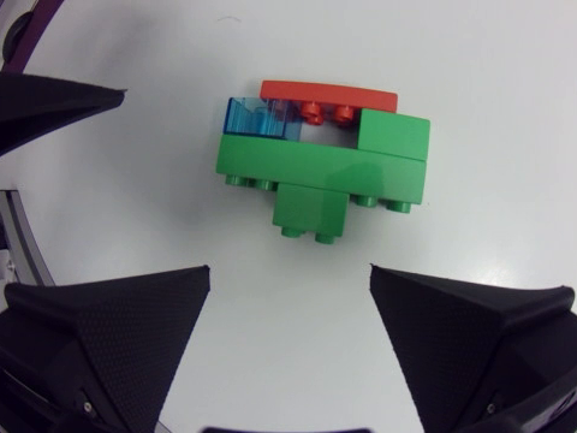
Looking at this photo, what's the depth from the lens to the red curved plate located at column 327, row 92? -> Around 114 mm.
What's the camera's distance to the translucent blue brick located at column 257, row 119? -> Around 122 mm.
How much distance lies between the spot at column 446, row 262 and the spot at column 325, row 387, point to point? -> Around 108 mm.
